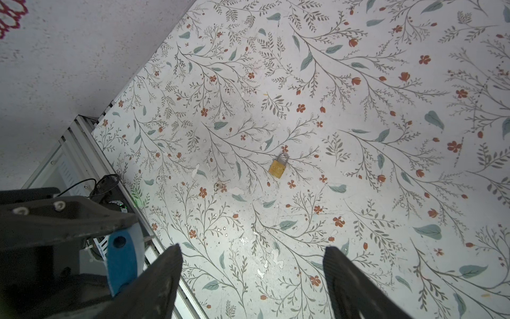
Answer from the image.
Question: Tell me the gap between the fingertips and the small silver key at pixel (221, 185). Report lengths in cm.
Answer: 26.9 cm

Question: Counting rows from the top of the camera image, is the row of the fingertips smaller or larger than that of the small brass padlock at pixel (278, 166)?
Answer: larger

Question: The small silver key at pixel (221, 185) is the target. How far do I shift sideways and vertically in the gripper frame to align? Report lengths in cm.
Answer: 6.0 cm to the left, 12.3 cm down

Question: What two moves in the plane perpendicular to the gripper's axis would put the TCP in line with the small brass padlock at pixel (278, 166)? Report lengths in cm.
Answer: 4.9 cm to the right, 7.6 cm down

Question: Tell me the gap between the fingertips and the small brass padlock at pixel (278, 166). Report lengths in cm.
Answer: 23.6 cm

